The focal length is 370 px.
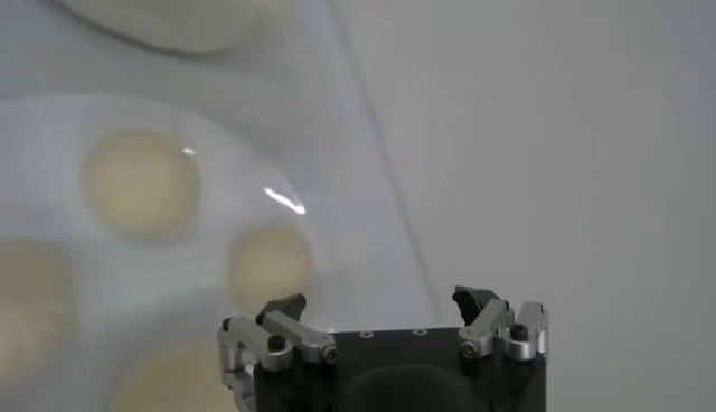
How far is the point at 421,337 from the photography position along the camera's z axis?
6.31 inches

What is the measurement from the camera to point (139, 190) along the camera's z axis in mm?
291

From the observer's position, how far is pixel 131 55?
0.339 m

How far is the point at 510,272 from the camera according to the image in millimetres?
502

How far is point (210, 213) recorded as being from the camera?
0.336m

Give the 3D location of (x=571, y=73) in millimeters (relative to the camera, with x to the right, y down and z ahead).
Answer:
(249, -166, 433)

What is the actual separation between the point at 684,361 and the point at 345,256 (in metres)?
0.389

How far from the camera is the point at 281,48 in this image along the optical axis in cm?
51.7

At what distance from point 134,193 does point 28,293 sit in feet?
0.313

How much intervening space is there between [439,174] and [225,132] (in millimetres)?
316

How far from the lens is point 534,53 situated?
45.6cm

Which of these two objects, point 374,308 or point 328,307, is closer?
point 328,307

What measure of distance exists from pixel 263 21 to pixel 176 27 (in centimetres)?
17.6

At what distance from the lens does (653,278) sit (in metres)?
0.403

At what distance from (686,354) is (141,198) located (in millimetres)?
559

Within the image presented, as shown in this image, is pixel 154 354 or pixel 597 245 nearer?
pixel 154 354

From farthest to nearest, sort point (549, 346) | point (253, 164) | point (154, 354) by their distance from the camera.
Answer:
point (549, 346), point (253, 164), point (154, 354)

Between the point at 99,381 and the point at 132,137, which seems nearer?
the point at 99,381

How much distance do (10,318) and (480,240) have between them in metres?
0.487

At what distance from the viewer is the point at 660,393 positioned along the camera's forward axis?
1.349 feet

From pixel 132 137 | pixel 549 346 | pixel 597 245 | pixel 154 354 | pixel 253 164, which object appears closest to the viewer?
pixel 154 354

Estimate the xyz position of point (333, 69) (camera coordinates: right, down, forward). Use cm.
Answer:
(-4.5, -23.5, 60.5)

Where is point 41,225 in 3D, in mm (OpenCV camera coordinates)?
(-208, 8, 238)
